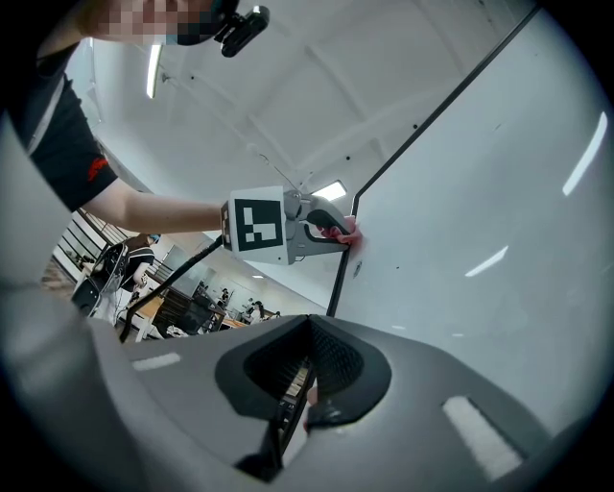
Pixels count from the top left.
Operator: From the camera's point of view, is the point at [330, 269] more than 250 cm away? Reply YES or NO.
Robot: YES
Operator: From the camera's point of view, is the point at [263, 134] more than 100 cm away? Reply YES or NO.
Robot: YES
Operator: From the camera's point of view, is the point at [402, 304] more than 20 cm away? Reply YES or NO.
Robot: NO
